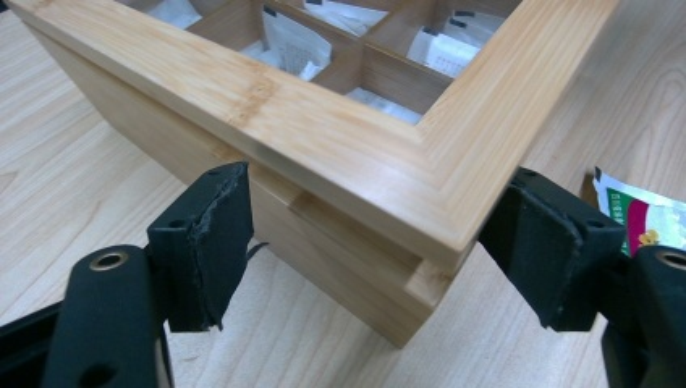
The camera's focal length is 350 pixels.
Operator: Nearer to camera: point 0,172, or point 212,215?
(a) point 0,172
(b) point 212,215
Robot: b
Operator: What depth does the camera see point 573,314 at?
(a) 7.3 cm
(b) 15.8 cm
(c) 3.4 cm
(d) 1.6 cm
Robot: a
Operator: Does point 452,47 appear deeper in the image than point 393,319?
(a) No
(b) Yes
Robot: b
